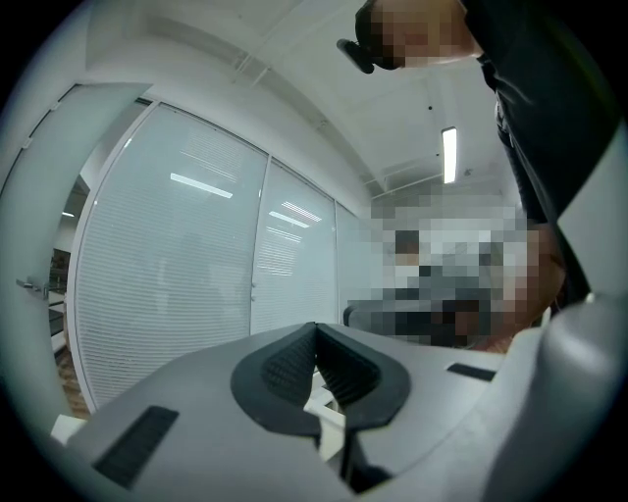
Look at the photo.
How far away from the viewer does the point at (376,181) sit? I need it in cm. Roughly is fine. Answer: Looks like 310cm.
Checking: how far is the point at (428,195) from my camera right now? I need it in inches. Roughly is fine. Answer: Roughly 104in from the viewpoint.
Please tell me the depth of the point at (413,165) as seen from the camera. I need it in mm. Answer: Approximately 2428mm.
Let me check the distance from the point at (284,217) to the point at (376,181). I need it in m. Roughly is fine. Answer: Roughly 2.78m in a straight line.
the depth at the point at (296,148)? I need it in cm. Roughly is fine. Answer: That's 164cm.
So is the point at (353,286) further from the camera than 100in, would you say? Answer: No.
